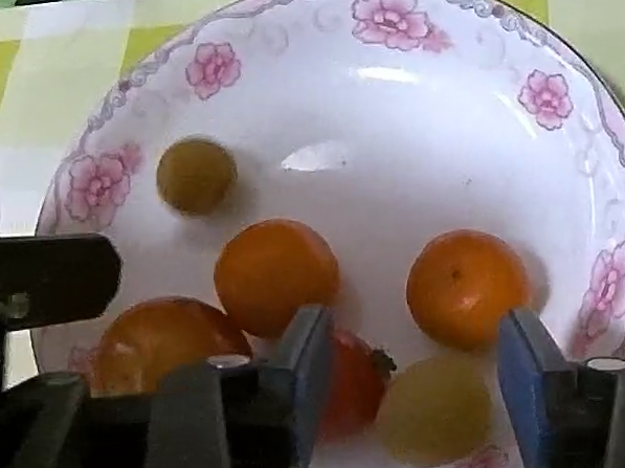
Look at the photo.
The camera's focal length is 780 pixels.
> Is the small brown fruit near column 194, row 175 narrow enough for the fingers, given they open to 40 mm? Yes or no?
Yes
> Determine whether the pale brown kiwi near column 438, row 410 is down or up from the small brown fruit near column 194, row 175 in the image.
Down
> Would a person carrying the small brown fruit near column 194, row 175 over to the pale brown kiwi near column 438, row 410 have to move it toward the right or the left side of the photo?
Right
